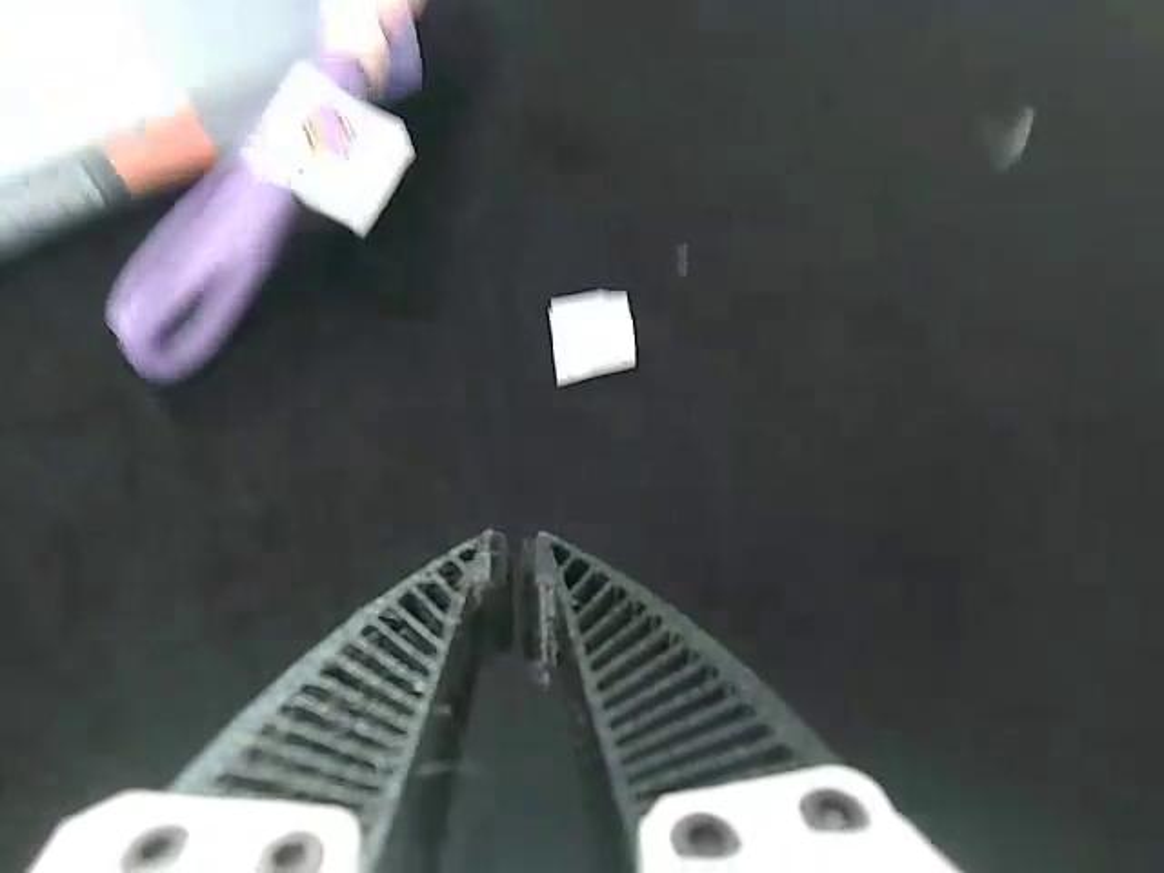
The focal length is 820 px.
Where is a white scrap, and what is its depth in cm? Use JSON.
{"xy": [592, 339], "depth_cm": 22.0}
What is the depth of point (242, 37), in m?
0.230
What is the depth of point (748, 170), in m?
0.247
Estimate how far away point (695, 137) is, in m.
0.248
